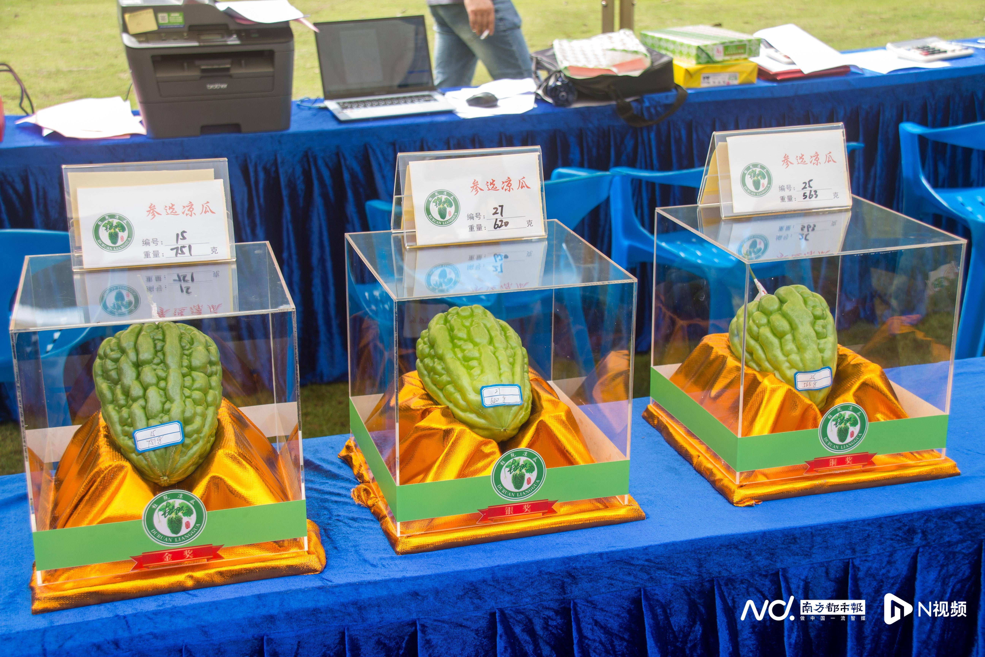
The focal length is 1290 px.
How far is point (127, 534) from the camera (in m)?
1.30
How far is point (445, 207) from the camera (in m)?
1.52
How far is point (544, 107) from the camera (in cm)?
291.6
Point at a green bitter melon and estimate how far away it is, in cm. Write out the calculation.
Location: (160, 393)
Endpoints: (148, 324), (169, 523)
Span in the image = √((169 − 148)² + (523 − 324)²) = 200 px
Physical span ≈ 20.2 cm
Depth = focal length × physical span ÷ span in the image = 1290 × 20.2 ÷ 200 = 130.3 cm
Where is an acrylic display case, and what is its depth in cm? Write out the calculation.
Location: (172, 461)
Endpoints: (152, 269), (166, 591)
Span in the image = √((166 − 152)² + (591 − 269)²) = 322 px
Physical span ≈ 33.1 cm
Depth = focal length × physical span ÷ span in the image = 1290 × 33.1 ÷ 322 = 132.6 cm
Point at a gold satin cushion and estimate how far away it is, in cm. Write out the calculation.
Location: (129, 493)
Endpoints: (42, 527), (298, 495)
Span in the image = √((298 − 42)² + (527 − 495)²) = 258 px
Physical span ≈ 26.6 cm
Depth = focal length × physical span ÷ span in the image = 1290 × 26.6 ÷ 258 = 133.0 cm
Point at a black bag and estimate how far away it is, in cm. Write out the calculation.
Location: (613, 86)
Endpoints: (534, 74), (686, 96)
Span in the image = √((686 − 534)² + (96 − 74)²) = 154 px
Physical span ≈ 34.8 cm
Depth = focal length × physical span ÷ span in the image = 1290 × 34.8 ÷ 154 = 291.5 cm
